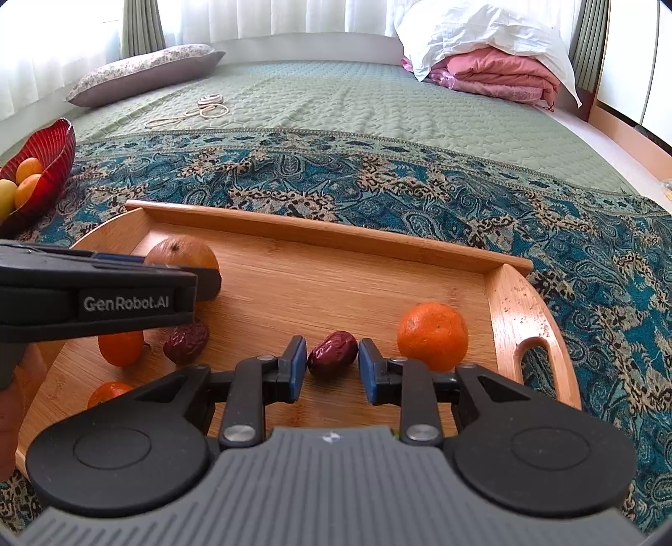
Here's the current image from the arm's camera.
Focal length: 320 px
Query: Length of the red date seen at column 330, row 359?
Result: approx. 30mm
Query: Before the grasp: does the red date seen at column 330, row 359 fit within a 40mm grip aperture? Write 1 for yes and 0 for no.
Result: 1
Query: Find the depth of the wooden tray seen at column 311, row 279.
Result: approx. 223mm
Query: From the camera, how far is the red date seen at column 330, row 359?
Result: approx. 160mm
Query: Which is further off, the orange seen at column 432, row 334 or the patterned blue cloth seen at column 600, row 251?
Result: the patterned blue cloth
